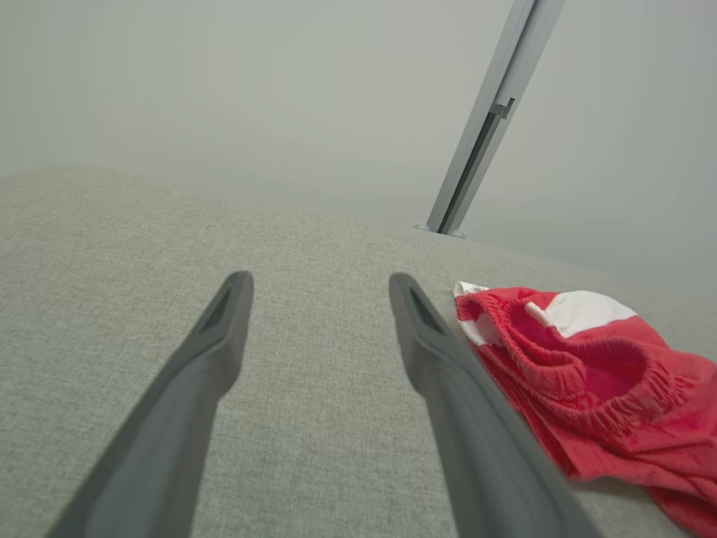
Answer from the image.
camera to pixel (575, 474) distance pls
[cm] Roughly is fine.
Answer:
19
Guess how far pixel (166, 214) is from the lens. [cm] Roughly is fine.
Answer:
33
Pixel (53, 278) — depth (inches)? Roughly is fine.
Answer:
9
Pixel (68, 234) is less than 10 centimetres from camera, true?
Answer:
nope
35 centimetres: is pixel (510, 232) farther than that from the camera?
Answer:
yep
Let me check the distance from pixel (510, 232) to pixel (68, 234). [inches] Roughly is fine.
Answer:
29
